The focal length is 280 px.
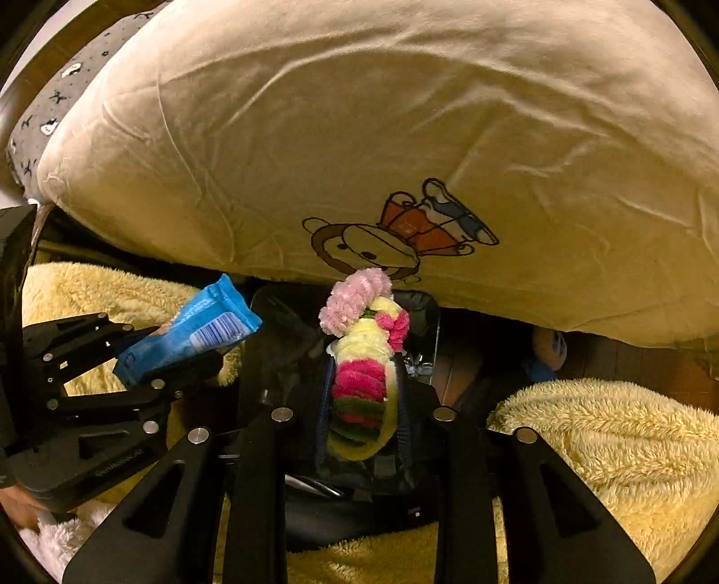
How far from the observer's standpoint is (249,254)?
22.8cm

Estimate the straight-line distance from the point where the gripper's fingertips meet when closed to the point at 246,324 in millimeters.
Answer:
76

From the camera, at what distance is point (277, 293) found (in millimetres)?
288

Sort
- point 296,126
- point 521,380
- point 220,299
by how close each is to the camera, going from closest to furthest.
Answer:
point 296,126, point 220,299, point 521,380

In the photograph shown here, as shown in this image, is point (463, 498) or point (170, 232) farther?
point (170, 232)

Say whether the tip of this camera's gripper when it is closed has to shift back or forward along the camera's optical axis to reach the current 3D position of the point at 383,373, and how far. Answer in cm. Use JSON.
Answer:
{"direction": "back", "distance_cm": 2.5}

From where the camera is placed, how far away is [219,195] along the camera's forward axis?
143 mm

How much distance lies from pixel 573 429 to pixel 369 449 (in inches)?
8.19

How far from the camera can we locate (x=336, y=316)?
4.53 inches

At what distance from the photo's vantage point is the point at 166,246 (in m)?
0.28

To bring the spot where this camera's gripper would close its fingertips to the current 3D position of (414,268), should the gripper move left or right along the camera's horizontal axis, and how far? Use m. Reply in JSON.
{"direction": "right", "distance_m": 0.035}

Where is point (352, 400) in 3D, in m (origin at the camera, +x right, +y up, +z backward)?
(-0.002, -0.037, -0.095)

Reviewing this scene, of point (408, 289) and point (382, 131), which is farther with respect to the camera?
point (408, 289)

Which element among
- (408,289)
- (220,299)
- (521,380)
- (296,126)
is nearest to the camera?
(296,126)

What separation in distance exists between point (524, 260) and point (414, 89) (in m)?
0.10

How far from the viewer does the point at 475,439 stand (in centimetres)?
6.2

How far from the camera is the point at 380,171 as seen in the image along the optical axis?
10.0 cm

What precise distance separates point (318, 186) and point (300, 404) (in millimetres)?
92

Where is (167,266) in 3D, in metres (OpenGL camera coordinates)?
(-0.317, 0.050, -0.382)

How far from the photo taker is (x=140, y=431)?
7.5 cm

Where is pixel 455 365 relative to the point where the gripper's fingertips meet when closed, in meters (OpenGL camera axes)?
(0.128, -0.055, -0.213)

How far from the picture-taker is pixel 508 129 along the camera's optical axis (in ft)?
0.21

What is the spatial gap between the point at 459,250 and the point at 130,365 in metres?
0.19

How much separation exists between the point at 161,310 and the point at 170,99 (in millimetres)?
292

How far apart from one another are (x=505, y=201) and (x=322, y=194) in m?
0.08

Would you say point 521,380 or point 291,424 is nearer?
point 291,424

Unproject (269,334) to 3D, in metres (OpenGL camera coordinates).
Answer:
(-0.098, -0.043, -0.296)
